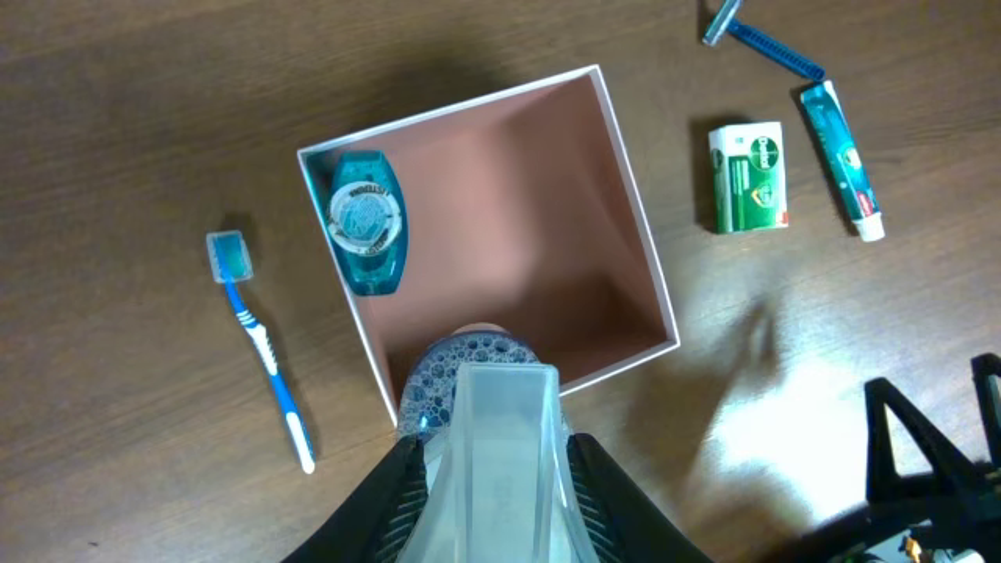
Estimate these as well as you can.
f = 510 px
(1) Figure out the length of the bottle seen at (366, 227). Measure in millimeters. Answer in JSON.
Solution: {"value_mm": 74}
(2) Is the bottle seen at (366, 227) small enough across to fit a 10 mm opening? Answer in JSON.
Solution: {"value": false}
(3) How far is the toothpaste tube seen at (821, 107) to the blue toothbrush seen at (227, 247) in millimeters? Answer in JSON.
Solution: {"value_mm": 499}
